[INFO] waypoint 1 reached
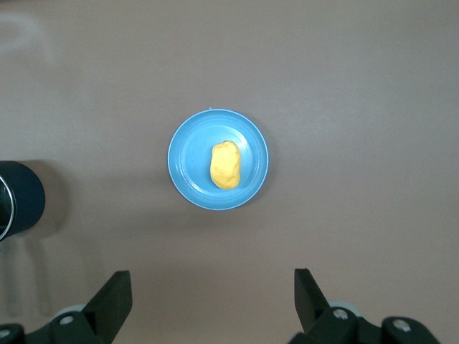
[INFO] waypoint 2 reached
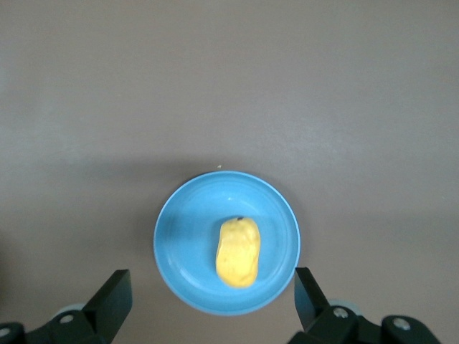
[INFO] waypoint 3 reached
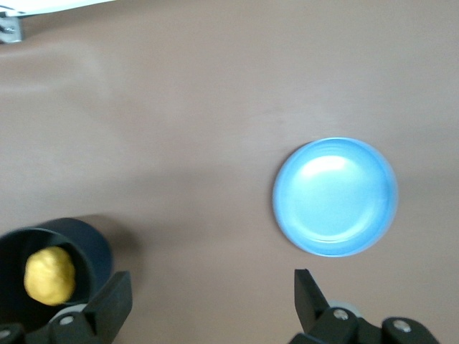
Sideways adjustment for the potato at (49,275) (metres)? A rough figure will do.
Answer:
Left 0.27 meters.
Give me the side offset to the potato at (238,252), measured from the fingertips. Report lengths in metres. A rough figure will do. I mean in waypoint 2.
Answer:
Right 0.02 meters.
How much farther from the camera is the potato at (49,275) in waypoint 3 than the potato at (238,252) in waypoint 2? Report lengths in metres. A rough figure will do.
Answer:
0.09 meters.
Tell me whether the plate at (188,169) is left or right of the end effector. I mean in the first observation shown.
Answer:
Left.
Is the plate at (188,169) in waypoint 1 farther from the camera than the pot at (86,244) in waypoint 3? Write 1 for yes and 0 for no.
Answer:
1
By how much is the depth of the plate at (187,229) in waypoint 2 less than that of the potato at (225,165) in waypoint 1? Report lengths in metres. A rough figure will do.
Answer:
0.12 meters.
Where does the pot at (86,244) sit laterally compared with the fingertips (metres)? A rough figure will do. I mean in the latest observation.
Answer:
Left 0.21 meters.
